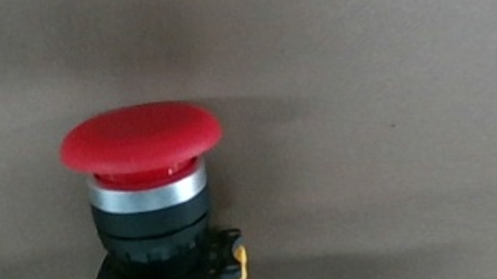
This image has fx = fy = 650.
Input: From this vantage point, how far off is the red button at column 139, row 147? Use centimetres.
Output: Depth: 15.6 cm.
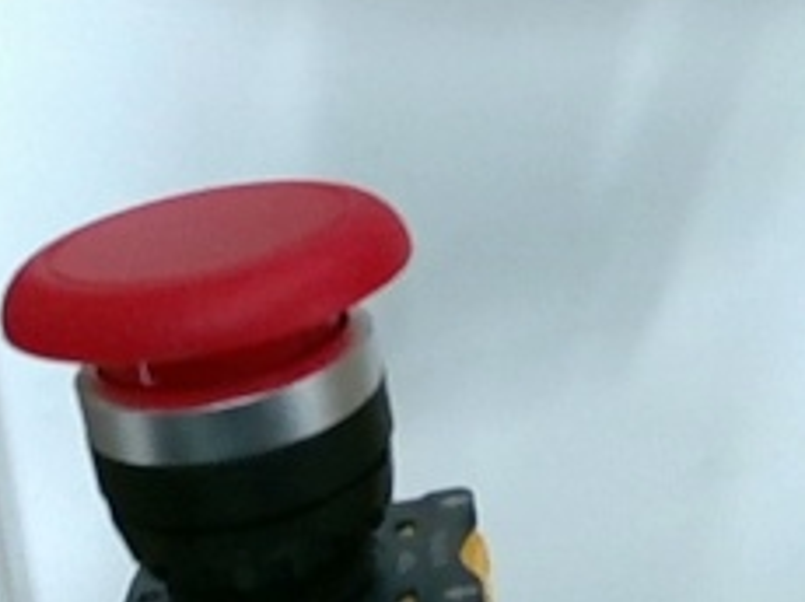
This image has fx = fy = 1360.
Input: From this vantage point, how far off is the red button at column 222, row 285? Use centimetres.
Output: Depth: 12.9 cm.
